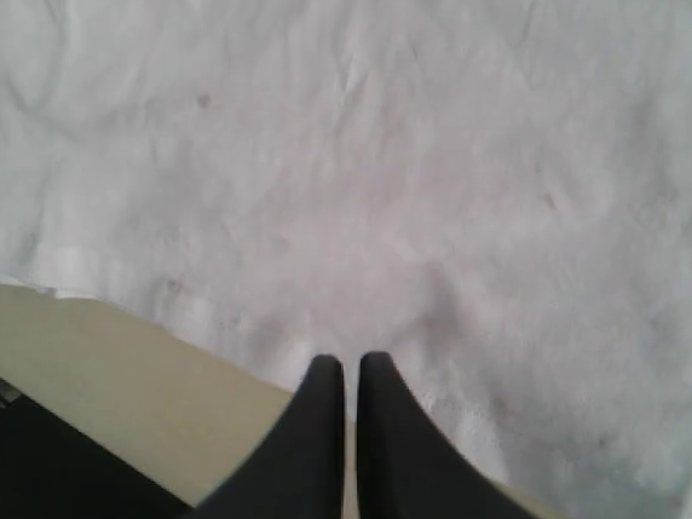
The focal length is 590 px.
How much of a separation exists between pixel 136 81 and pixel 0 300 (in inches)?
5.26

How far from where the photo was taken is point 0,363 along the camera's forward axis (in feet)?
0.952

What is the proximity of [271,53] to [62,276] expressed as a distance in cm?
12.7

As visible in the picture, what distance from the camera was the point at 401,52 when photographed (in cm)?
18.9

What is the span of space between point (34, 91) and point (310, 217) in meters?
0.124

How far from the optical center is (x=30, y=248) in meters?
0.249

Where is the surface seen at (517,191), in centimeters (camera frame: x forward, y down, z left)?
(18.2, -2.1, -5.2)

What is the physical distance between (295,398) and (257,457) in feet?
0.058

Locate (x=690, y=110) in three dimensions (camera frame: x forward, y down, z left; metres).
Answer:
(0.160, -0.040, -0.093)

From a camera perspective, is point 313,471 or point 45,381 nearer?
point 313,471

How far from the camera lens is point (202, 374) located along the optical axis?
0.786 ft

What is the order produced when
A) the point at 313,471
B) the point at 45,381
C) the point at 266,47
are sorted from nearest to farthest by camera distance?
the point at 313,471, the point at 266,47, the point at 45,381

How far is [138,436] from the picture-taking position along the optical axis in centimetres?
26.0

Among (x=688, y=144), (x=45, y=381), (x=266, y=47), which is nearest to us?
(x=688, y=144)

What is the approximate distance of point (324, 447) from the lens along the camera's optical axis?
3.31 inches

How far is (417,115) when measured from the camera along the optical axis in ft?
0.623

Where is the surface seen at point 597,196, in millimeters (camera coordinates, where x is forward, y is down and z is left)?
(174, -18, -73)

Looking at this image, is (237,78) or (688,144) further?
(237,78)

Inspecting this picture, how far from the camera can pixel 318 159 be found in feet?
0.674

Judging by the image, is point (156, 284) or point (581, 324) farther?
point (156, 284)

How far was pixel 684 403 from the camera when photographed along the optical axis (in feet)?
0.557
